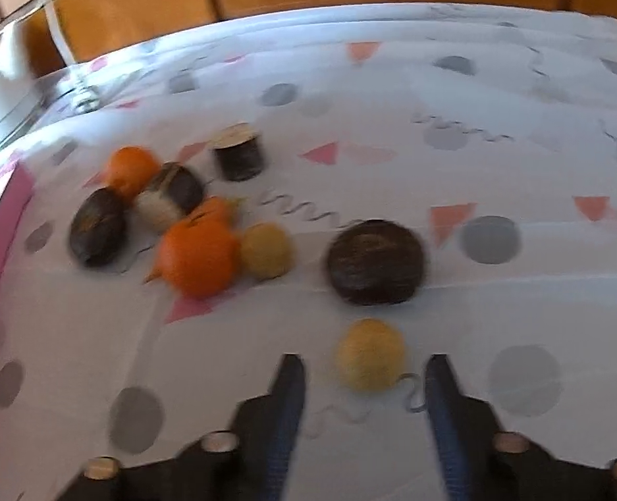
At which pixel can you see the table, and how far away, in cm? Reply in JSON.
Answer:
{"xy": [604, 259], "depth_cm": 15.9}

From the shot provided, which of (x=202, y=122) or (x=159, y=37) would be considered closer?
(x=202, y=122)

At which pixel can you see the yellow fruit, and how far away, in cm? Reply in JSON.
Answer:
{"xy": [371, 353], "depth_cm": 14.1}

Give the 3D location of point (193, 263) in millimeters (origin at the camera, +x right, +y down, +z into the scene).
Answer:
(-52, 6, 179)

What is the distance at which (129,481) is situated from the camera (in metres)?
0.070

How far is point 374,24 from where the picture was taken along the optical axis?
1.126ft

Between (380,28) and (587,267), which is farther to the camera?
(380,28)

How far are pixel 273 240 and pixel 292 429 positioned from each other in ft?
0.342

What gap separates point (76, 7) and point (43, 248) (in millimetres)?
384

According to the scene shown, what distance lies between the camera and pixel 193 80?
0.323m

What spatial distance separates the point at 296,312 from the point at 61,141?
0.328 m

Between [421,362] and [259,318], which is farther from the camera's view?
[259,318]

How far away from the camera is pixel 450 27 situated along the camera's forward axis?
1.064 ft

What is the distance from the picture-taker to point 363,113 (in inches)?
10.74

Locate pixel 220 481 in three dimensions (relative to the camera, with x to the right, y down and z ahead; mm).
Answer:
(-18, 45, 69)

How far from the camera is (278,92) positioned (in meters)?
0.306

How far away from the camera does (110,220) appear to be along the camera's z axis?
215mm

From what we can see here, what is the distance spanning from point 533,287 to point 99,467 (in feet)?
0.572

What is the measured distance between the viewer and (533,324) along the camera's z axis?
0.489ft
